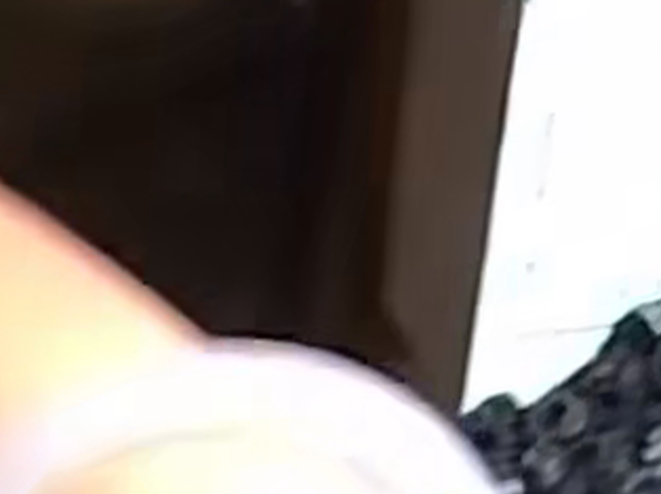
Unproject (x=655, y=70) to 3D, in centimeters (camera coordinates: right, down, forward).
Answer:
(10.8, -5.9, 53.2)

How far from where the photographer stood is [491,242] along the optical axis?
0.516 metres

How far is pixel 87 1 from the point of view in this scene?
0.980 m

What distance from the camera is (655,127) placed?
53.0cm

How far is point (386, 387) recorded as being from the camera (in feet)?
0.503

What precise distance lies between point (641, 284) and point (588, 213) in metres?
0.040

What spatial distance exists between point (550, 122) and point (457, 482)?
34.8 centimetres

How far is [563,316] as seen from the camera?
54.5 cm

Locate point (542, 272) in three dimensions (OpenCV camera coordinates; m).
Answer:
(0.069, 0.008, 0.529)

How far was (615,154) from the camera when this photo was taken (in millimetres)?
520

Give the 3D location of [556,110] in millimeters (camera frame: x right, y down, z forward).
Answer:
(69, -42, 492)

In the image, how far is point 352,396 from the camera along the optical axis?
154 millimetres

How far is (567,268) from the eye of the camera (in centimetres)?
53.1

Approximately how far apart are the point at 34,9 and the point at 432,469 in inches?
34.26

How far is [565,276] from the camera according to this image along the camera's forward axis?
532 millimetres
